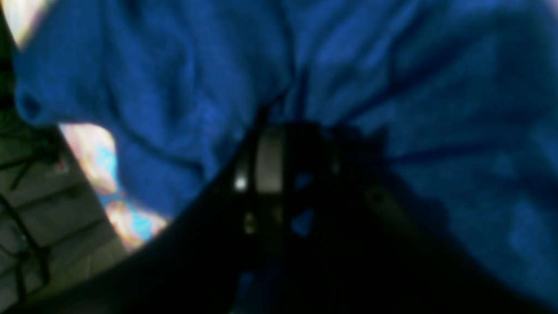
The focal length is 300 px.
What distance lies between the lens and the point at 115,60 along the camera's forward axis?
14.2 centimetres

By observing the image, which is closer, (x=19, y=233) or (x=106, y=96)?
(x=106, y=96)

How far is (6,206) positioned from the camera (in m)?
0.193

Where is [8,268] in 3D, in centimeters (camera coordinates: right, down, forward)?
(-15.9, 6.6, 18.0)

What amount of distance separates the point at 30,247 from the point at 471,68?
0.255 m

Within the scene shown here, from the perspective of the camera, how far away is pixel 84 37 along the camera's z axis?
0.143m

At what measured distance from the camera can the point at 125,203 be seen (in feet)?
0.562

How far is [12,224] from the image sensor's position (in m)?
0.191

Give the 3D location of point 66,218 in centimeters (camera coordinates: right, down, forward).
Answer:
(-14.8, 4.3, 21.5)

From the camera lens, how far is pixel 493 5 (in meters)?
0.099

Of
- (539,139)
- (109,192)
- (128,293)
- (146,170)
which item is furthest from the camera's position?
(109,192)

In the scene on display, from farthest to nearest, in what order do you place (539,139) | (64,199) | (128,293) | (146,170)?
1. (64,199)
2. (146,170)
3. (539,139)
4. (128,293)

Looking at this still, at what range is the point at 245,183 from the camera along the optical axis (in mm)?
89

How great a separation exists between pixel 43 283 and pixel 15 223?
0.136ft

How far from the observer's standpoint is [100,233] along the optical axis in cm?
22.9

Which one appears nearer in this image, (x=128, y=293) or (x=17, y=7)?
(x=128, y=293)

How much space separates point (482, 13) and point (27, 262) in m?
0.267

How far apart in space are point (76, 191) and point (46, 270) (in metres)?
0.056

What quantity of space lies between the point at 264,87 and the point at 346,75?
32mm

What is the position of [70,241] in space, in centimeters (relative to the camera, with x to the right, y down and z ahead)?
(-14.4, 5.9, 21.2)

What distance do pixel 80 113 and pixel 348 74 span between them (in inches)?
4.89

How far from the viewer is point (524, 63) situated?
0.094 m

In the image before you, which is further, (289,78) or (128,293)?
(289,78)
